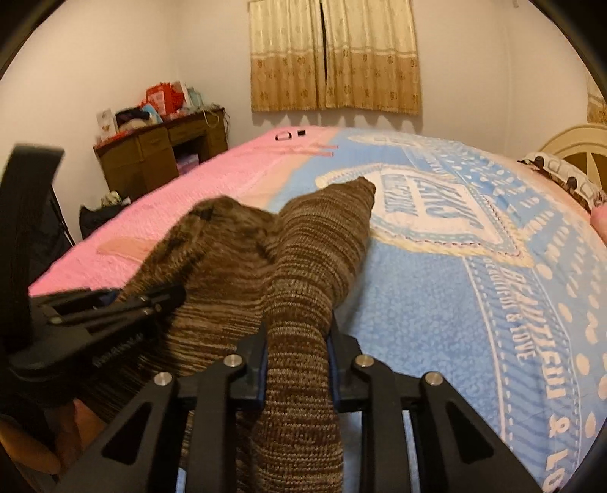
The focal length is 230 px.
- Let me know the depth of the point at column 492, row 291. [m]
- 0.165 meters
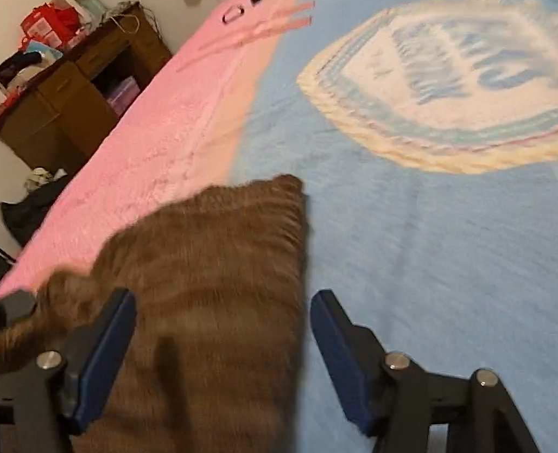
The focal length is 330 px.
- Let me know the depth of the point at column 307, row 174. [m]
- 0.236 meters
